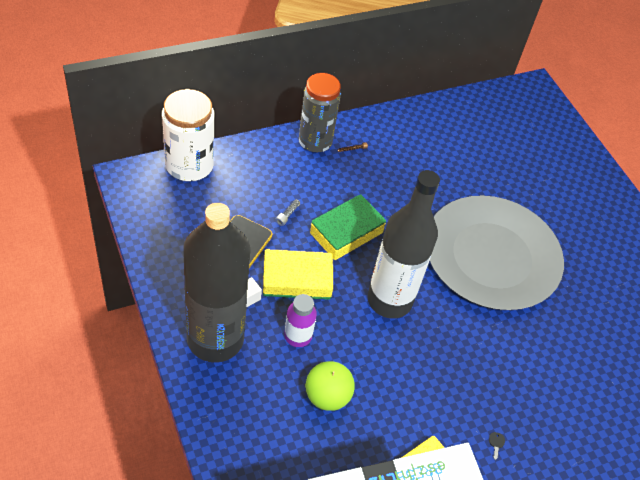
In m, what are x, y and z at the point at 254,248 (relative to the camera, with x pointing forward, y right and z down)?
(1.399, -0.108, 0.014)

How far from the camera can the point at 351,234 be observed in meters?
1.41

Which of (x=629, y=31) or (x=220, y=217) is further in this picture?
(x=629, y=31)

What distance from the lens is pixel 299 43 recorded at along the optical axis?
5.133 ft

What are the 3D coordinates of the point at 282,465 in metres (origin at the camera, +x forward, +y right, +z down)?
(1.192, -0.053, 0.318)

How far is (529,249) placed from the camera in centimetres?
146.5

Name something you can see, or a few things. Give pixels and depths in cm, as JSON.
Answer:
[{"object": "bottle", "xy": [405, 251], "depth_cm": 121.2}, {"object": "jar", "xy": [188, 135], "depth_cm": 138.1}]

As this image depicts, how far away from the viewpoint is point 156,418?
1872 mm

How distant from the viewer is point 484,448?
1240 mm

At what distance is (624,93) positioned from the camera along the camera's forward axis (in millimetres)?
2687

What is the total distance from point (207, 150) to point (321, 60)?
1.087 feet

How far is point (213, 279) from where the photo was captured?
1095 millimetres

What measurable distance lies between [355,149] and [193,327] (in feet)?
1.70

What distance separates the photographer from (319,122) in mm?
1483

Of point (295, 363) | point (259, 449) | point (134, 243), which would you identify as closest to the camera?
point (259, 449)

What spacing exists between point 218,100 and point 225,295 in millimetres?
583

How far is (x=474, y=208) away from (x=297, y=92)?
0.43 meters

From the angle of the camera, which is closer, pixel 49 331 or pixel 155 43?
pixel 49 331
